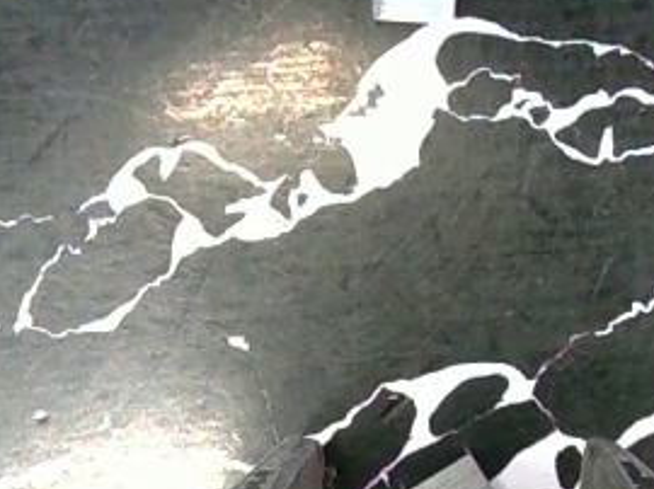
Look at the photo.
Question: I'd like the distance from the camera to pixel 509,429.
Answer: 15.1 centimetres

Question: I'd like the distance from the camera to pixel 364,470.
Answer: 15.2 centimetres

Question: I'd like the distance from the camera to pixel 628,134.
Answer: 15.1 centimetres

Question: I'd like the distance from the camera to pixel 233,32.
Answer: 15.6 centimetres

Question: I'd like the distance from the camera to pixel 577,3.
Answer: 15.2 centimetres

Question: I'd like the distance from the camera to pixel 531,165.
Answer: 15.2 centimetres

